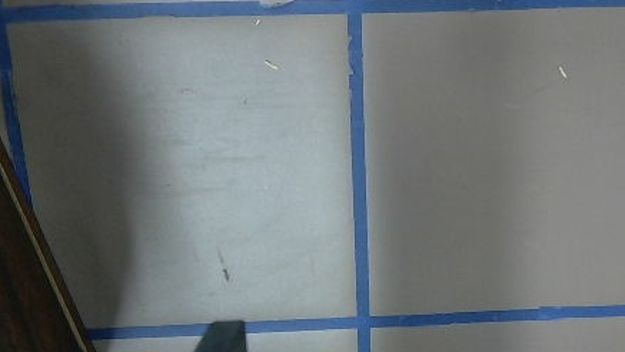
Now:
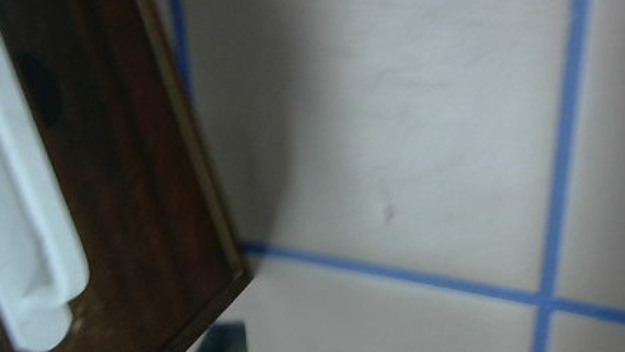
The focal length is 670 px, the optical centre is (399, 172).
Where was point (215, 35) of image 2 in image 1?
[51, 140]
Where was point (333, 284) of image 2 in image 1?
[183, 349]
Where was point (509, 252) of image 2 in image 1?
[333, 286]
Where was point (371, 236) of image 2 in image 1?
[213, 297]
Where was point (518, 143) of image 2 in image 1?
[327, 195]
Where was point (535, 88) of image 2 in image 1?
[333, 150]
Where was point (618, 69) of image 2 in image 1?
[391, 128]
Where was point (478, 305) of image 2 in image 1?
[314, 338]
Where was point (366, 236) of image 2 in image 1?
[209, 298]
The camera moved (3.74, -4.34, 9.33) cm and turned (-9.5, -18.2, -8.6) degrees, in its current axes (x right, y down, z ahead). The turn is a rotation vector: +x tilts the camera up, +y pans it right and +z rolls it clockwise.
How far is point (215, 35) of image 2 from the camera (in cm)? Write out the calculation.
In image 1: (51, 140)
Lens distortion: small
Corrected for the turn = (51, 140) rotated by (9.5, 18.2, 8.6) degrees = (300, 2)
Parallax in x = 300 - 215 = 85 px
Pixels from centre = 300 - 399 = -99 px
Depth = (focal length * move right - pixels from centre * move ahead) / parallax = (670 * 3.74 - (-99) * 9.33) / 85 = (2505.8 - (-923.67)) / 85 = 3429.47 / 85 = 40.3 cm
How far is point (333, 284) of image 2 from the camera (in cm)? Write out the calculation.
In image 1: (183, 349)
Lens distortion: small
Corrected for the turn = (183, 349) rotated by (9.5, 18.2, 8.6) degrees = (391, 212)
Parallax in y = 212 - 284 = -72 px
Pixels from centre = 212 - 172 = 40 px
Depth = (focal length * move down - pixels from centre * move ahead) / parallax = (670 * (-4.34) - 40 * 9.33) / (-72) = (-2907.8 - 373.2) / (-72) = -3281 / (-72) = 45.6 cm
